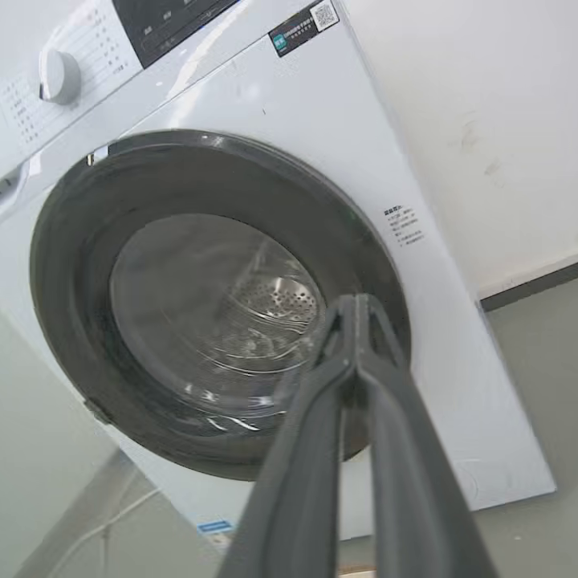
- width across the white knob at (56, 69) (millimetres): 43
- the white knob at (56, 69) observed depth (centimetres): 40.7
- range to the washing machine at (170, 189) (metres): 0.428
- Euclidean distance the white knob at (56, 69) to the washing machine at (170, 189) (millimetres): 170
